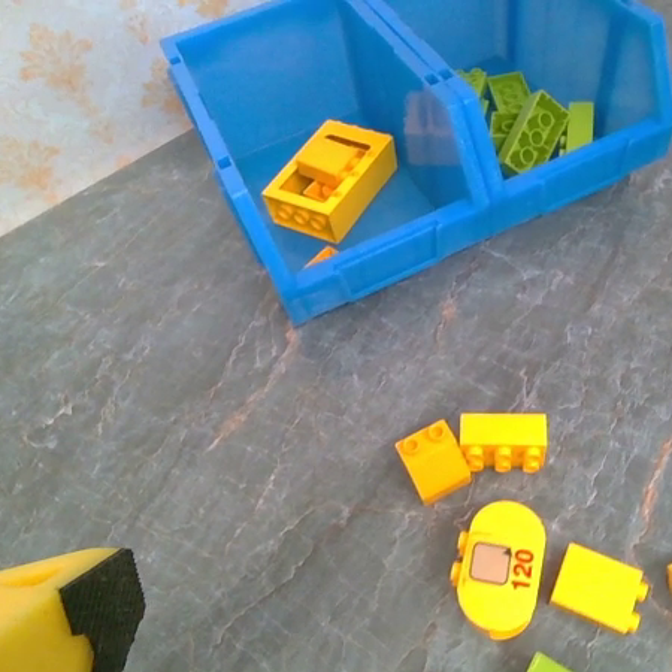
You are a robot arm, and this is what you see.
If I slice the image with a vertical cut through the gripper, which piece, left or right, would contain the lime green lego @ 535,135?
=> right
In the camera image, is it false that the lime green lego @ 535,135 isn't on the orange lego @ 432,456's left?
=> no
